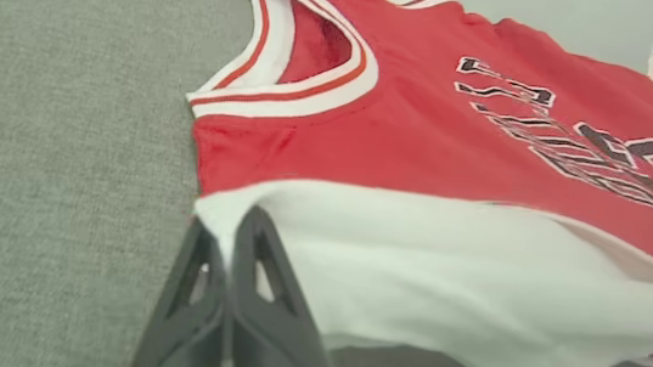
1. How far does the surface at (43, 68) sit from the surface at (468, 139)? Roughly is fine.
Around 19 cm
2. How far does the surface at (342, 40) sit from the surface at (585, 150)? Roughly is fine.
Around 14 cm
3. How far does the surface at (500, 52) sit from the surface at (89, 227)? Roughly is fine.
Around 31 cm
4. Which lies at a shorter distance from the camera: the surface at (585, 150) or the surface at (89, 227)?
The surface at (89, 227)
